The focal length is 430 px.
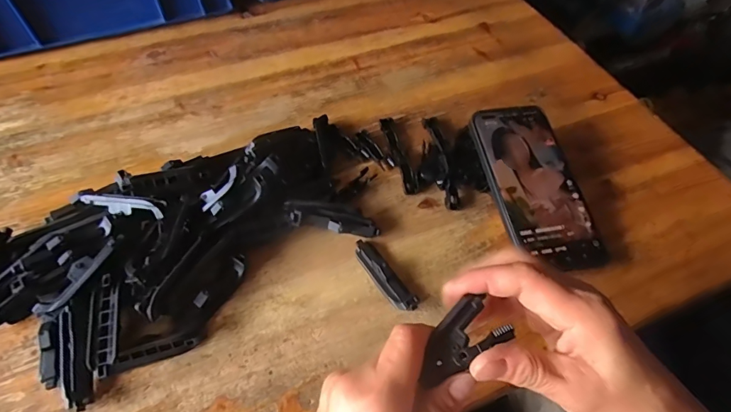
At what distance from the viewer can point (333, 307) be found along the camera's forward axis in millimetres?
337

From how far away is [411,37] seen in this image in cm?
55.8

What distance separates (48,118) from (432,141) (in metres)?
0.408

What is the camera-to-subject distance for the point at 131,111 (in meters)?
0.461

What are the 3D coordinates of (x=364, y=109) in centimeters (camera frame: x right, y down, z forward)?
(-0.1, -10.8, 47.4)

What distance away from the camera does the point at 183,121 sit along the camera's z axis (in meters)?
0.453

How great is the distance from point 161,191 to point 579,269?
0.359 m

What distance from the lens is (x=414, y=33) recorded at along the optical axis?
0.565 meters

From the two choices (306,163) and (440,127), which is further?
(440,127)

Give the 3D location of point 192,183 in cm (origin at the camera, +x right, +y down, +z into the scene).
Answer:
(-15.5, -2.0, 38.0)

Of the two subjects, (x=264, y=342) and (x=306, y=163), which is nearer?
(x=264, y=342)

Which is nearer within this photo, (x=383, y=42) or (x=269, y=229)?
(x=269, y=229)

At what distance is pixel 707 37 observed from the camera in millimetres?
1283

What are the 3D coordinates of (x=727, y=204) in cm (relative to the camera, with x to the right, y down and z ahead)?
(34.3, -0.2, 40.3)

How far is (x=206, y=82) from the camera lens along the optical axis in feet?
1.613

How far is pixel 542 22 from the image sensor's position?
1.934 ft

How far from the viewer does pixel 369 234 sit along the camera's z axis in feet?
1.195

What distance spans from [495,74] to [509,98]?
0.045m

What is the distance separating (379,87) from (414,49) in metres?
0.086

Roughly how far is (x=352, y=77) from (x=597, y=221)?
30.6cm

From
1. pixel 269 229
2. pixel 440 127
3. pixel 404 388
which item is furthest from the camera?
pixel 440 127

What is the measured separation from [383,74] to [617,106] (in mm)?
270

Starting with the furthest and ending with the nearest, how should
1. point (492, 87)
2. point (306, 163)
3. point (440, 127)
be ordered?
point (492, 87) > point (440, 127) > point (306, 163)
